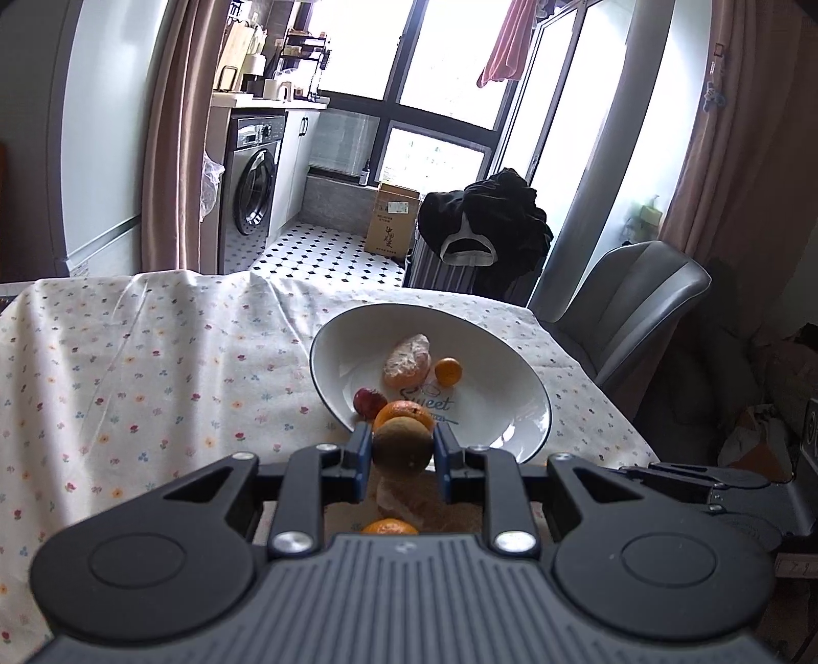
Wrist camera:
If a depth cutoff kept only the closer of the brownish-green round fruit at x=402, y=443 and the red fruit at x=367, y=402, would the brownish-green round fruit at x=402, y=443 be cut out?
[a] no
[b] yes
[a] no
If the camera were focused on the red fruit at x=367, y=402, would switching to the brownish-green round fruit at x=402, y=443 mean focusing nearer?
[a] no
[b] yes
[b] yes
